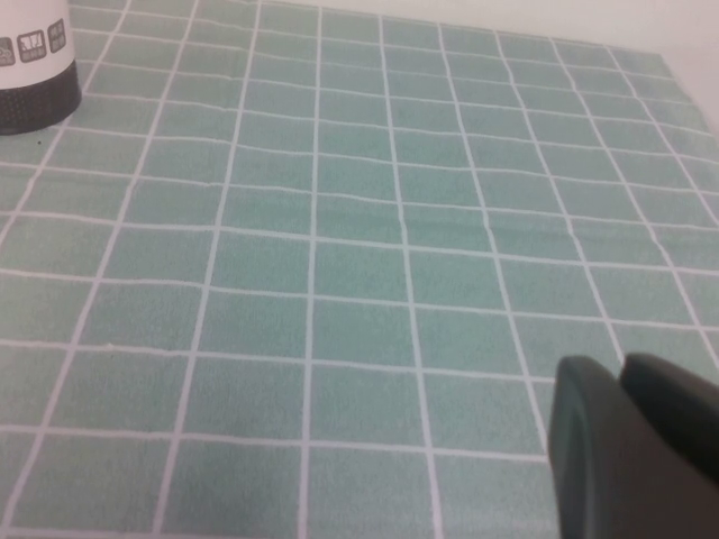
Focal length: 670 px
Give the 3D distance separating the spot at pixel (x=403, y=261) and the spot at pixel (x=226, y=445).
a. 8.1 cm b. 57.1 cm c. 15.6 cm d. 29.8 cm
c.
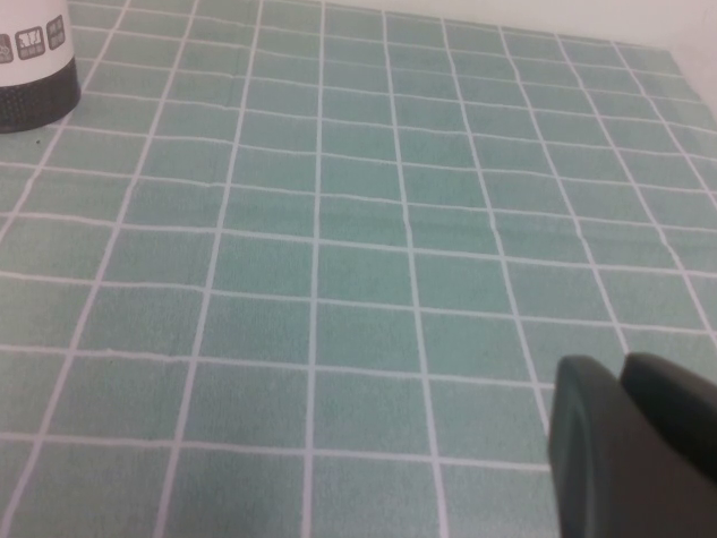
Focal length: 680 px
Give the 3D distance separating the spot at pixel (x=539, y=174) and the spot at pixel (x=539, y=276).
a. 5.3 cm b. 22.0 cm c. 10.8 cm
c.
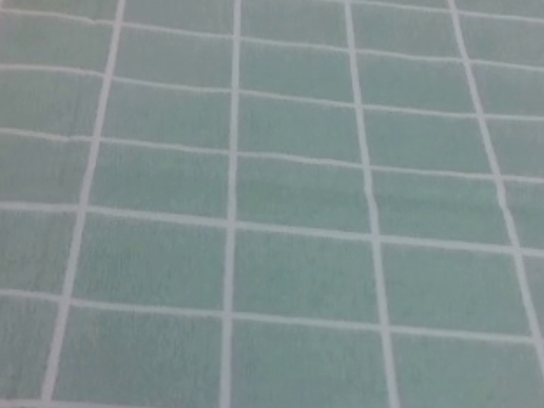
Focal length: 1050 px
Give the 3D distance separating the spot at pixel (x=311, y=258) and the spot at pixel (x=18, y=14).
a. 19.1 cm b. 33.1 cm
a.
